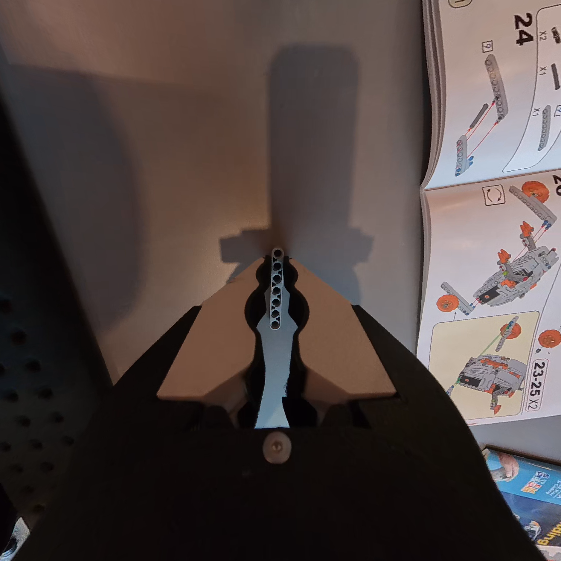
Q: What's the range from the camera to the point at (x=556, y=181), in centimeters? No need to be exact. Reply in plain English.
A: Along the camera's viewing axis, the point at (x=556, y=181) is 14 centimeters out.
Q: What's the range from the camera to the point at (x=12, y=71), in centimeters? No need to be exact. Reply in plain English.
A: Along the camera's viewing axis, the point at (x=12, y=71) is 13 centimeters out.
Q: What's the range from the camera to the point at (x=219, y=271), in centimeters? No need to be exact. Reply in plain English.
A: Along the camera's viewing axis, the point at (x=219, y=271) is 16 centimeters out.
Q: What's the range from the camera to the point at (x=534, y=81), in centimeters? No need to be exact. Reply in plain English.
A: Along the camera's viewing axis, the point at (x=534, y=81) is 11 centimeters out.
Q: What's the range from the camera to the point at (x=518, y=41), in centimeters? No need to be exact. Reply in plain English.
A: Along the camera's viewing axis, the point at (x=518, y=41) is 11 centimeters out.
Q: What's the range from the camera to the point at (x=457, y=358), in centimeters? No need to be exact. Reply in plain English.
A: Along the camera's viewing axis, the point at (x=457, y=358) is 17 centimeters out.
